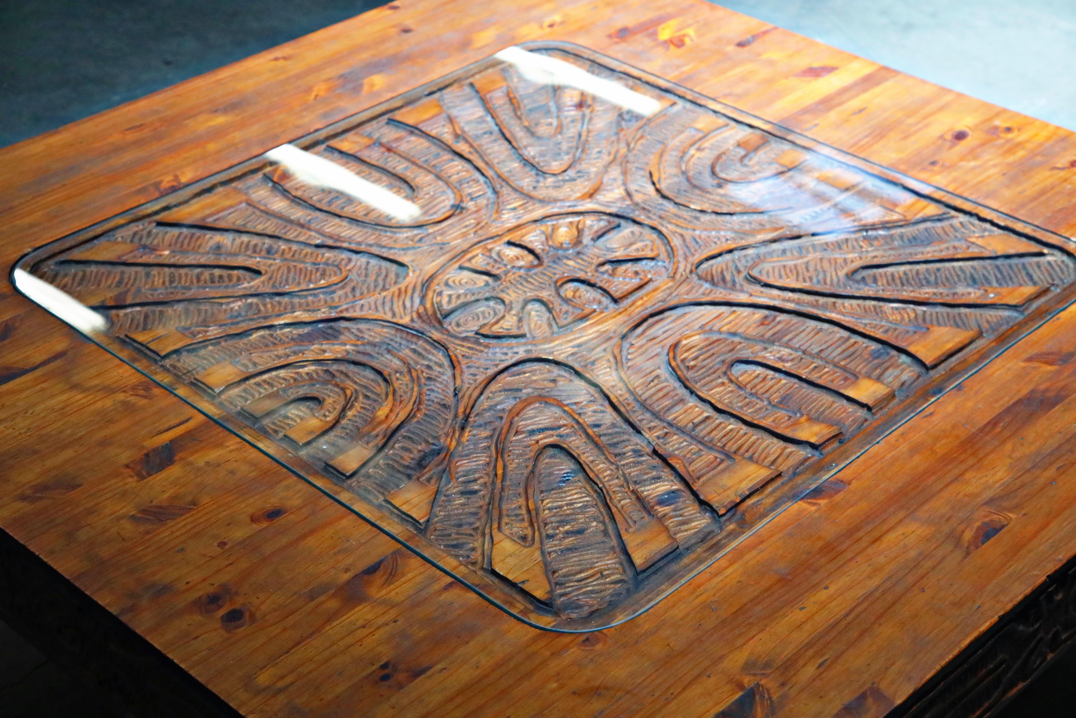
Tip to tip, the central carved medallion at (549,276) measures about 0.21 m.
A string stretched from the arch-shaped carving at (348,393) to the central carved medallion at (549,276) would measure 0.23 m.
